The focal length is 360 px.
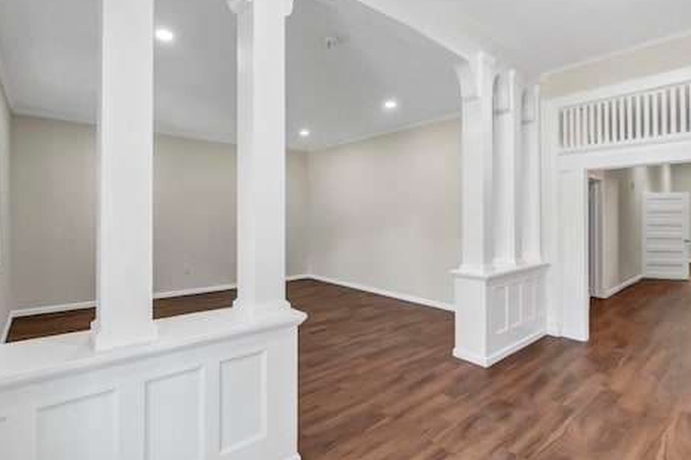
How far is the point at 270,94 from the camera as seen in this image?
172 cm

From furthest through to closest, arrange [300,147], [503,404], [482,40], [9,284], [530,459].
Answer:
1. [300,147]
2. [9,284]
3. [482,40]
4. [503,404]
5. [530,459]

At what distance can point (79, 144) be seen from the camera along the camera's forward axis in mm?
4703

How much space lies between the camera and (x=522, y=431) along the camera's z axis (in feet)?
7.88

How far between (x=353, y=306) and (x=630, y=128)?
3.70 meters

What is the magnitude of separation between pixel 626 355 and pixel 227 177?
5.81 meters

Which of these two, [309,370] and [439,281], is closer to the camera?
[309,370]

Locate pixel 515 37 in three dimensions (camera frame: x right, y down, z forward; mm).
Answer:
(1447, -1686, 3247)

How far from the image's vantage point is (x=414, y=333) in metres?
4.21

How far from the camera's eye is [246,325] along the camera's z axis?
1.63 m

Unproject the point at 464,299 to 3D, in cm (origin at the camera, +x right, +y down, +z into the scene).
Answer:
(103, 61, 342)

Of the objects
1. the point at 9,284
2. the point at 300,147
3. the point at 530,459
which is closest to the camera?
the point at 530,459

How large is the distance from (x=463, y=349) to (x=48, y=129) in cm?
579

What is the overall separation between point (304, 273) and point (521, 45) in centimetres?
561

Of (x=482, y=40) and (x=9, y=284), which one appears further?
(x=9, y=284)

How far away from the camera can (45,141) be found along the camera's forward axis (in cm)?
439

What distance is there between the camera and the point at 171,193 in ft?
18.5

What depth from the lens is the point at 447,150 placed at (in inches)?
206

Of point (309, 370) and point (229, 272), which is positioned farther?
point (229, 272)

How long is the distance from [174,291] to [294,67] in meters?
4.27

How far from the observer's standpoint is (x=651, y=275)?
791cm

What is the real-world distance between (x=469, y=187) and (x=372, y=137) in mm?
3216

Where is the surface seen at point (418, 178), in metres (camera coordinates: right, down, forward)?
(1.07, -0.80, 5.63)
